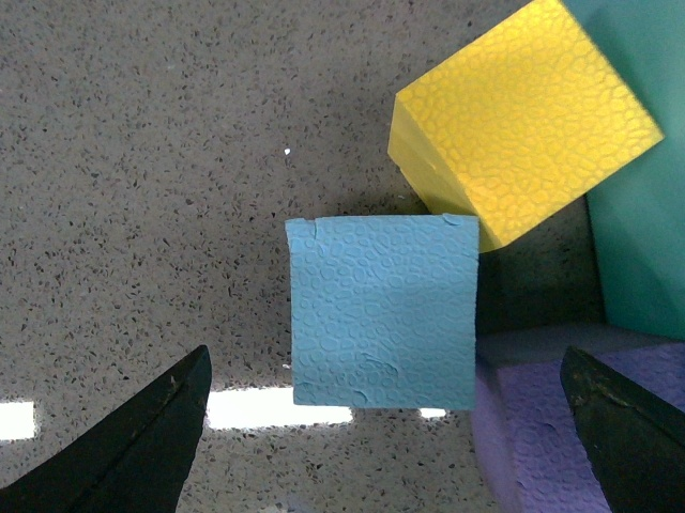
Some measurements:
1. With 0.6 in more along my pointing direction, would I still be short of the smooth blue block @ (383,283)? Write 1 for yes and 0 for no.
1
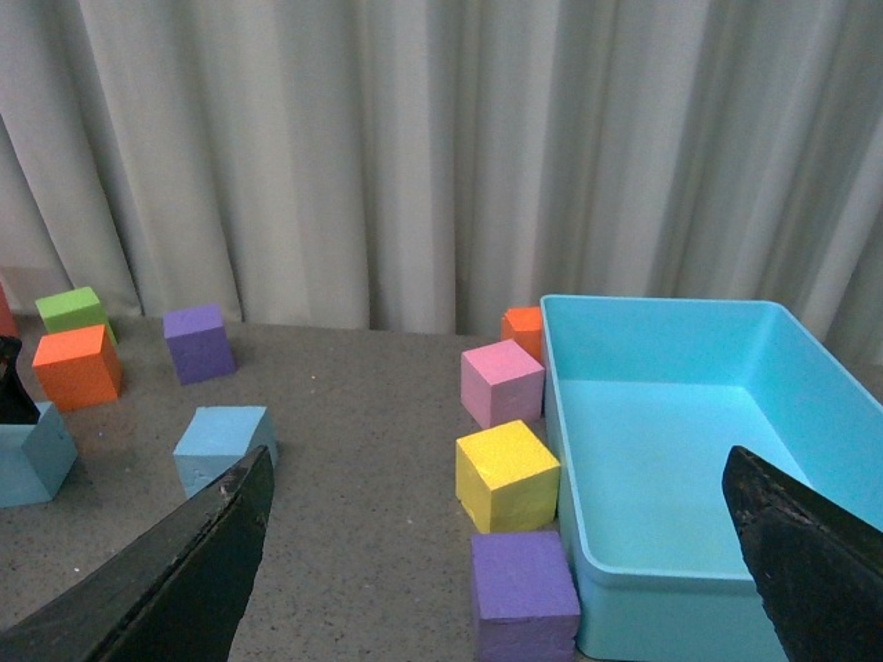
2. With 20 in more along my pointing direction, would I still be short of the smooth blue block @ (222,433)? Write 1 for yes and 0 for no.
0
